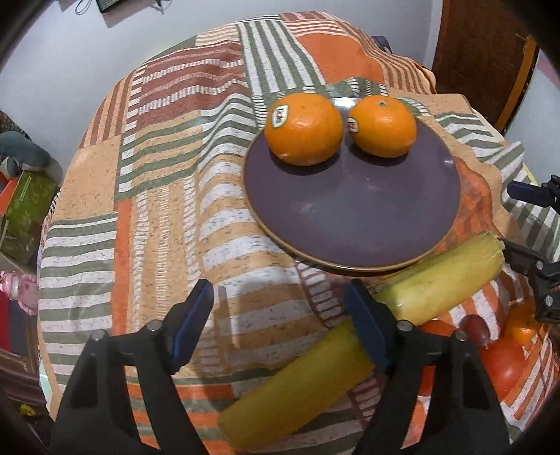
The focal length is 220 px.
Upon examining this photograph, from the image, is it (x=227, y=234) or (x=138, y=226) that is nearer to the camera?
(x=227, y=234)

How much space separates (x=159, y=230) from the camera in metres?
0.187

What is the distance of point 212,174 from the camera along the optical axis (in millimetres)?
171

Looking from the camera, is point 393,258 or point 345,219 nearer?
point 393,258

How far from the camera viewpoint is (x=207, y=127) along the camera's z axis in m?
0.228

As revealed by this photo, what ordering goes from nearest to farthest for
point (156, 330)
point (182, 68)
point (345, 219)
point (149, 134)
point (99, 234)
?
point (156, 330) < point (345, 219) < point (99, 234) < point (149, 134) < point (182, 68)

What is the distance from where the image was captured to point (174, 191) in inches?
7.94

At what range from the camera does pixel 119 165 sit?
21.1 cm

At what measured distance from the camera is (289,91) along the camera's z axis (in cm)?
24.7

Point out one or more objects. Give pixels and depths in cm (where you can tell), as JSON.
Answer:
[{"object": "purple plate", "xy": [353, 213], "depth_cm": 15.3}, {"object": "small dark red fruit", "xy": [475, 327]}, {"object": "corn cob", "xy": [441, 280], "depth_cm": 9.1}, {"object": "cloth-covered bench", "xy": [157, 217], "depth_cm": 19.2}]

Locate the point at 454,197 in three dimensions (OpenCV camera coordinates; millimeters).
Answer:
(139, -22, 130)

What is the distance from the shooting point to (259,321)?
0.399ft

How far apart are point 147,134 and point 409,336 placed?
312mm

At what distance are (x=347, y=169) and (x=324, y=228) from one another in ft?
0.203

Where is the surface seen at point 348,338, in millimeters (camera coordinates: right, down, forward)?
(34, 57, 95)

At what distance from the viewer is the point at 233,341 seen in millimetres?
125

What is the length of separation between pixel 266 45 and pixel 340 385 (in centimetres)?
45.4

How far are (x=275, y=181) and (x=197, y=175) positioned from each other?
3.18 inches
